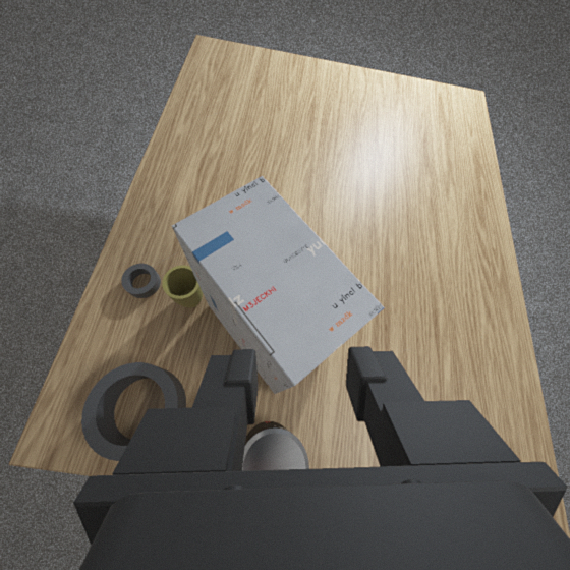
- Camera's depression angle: 67°
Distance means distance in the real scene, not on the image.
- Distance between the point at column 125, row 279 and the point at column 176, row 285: 7.9 centimetres
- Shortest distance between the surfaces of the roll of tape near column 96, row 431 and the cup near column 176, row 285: 8.3 centimetres
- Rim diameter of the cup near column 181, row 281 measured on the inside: 4.0 centimetres
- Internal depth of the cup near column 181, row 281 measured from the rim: 6.2 centimetres
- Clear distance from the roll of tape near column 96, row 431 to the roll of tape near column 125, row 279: 10.2 centimetres
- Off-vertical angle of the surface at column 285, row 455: 90°
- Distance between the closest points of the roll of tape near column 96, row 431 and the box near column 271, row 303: 9.1 centimetres
